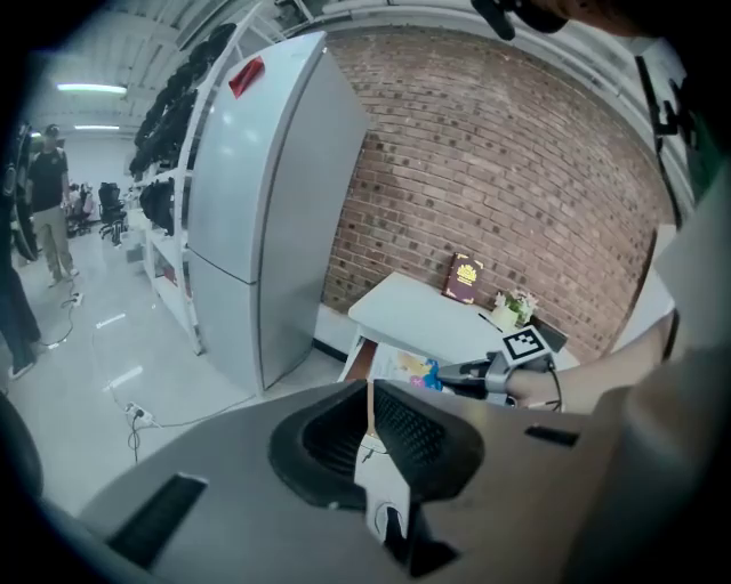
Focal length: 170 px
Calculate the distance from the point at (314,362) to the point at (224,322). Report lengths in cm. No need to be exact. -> Straight line: 66 centimetres.
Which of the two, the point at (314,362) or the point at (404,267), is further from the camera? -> The point at (314,362) is farther.
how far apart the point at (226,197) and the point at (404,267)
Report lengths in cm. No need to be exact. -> Just about 84 centimetres.
